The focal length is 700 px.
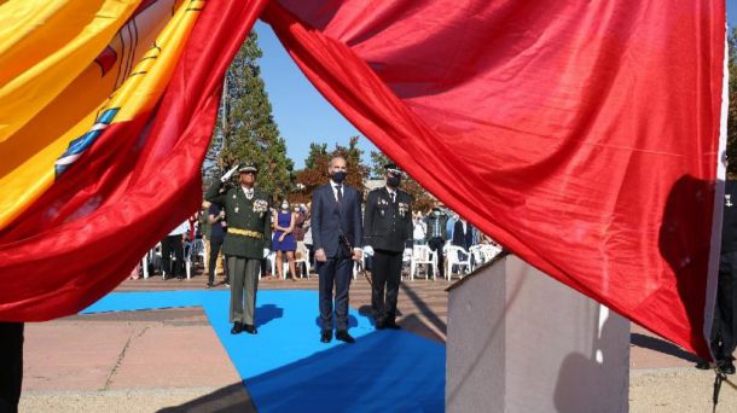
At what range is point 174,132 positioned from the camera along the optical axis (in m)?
2.68

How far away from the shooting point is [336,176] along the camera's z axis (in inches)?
341

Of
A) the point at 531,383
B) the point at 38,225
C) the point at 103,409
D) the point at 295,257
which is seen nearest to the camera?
the point at 38,225

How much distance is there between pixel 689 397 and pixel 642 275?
4.15m

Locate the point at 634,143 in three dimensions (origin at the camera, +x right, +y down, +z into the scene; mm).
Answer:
(1062, -253, 2811)

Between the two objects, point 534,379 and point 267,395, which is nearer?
point 534,379

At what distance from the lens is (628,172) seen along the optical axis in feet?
9.19

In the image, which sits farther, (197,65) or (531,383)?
(531,383)

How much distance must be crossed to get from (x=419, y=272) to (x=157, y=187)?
64.8 ft

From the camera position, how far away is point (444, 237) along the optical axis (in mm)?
20578

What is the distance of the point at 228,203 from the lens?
9.11 meters

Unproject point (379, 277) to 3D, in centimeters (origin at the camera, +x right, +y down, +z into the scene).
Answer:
(16, 97, 965)

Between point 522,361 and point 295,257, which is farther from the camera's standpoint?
point 295,257

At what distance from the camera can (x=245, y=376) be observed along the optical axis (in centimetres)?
658

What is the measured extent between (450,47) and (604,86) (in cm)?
64

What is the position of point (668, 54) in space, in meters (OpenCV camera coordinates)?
(1.21, -0.61, 2.83)

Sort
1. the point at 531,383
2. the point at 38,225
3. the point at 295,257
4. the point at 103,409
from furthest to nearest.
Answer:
1. the point at 295,257
2. the point at 103,409
3. the point at 531,383
4. the point at 38,225

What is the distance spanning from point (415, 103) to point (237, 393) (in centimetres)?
389

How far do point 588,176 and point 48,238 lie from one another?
6.71 ft

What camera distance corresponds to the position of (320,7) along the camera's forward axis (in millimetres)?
2742

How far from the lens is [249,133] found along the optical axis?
2142 inches

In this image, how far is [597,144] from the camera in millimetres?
2826

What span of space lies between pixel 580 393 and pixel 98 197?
2.71 metres
